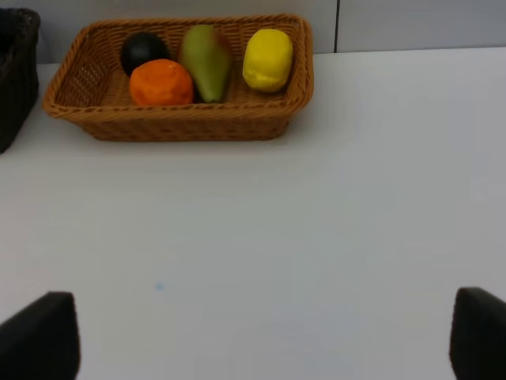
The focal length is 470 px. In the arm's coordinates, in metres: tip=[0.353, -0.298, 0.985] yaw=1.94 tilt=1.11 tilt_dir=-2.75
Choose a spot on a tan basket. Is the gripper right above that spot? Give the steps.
Tan basket: pixel (173, 123)
Going straight down, the gripper lands: below the picture
Offset right in the picture ≈ -0.098 m
Offset up in the picture ≈ 0.342 m
Picture right, in the arm's axes = (cos(yaw), sin(yaw)) = (cos(1.94), sin(1.94)) = (-0.361, 0.933)
Picture up, in the arm's axes = (-sin(yaw), cos(yaw)) = (-0.933, -0.361)
Move = offset right · picture right + offset up · picture up = -0.098 · (-0.361, 0.933) + 0.342 · (-0.933, -0.361) = (-0.284, -0.215) m
Target = tip + move = (0.353, -0.298) + (-0.284, -0.215) = (0.069, -0.513) m
Distance to move = √((-0.284)² + (-0.215)²) = 0.356 m
Lined up (within 0.02 m)? 0.356 ≥ 0.02, so no
